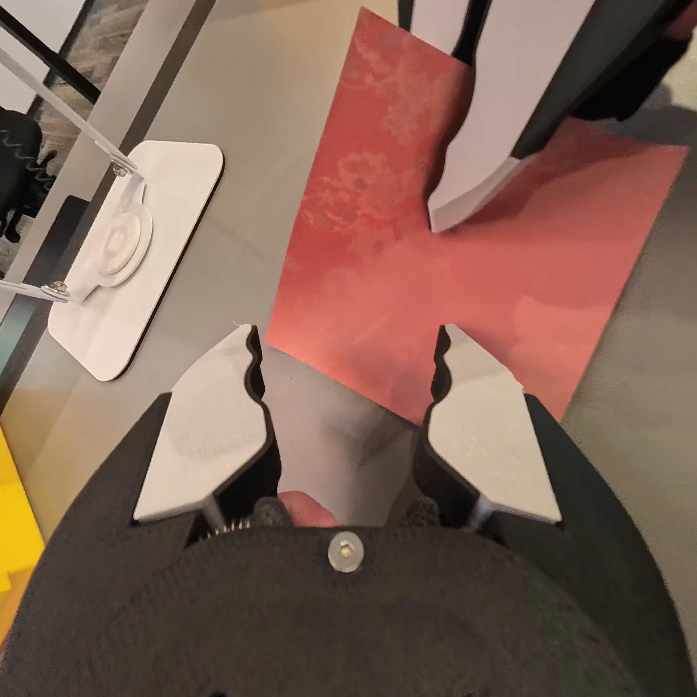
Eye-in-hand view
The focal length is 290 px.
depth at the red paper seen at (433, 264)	15.0cm
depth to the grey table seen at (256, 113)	24.9cm
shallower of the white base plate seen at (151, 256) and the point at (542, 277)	The point at (542, 277)
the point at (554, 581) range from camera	4.9cm
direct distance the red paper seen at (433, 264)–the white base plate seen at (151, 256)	24.7cm
